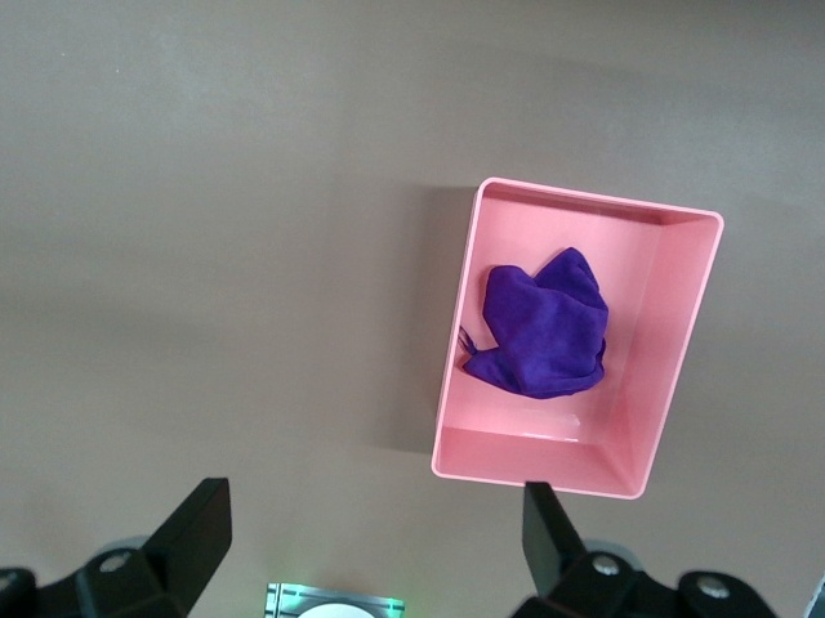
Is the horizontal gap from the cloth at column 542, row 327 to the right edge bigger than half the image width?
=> No.
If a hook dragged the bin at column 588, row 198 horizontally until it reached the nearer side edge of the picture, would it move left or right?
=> Right.
